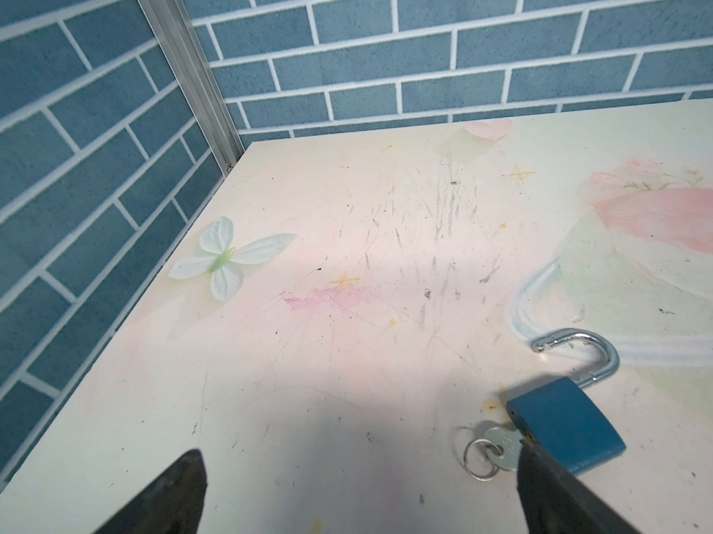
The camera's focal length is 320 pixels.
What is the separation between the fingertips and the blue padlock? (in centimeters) Roughly 11.6 centimetres.
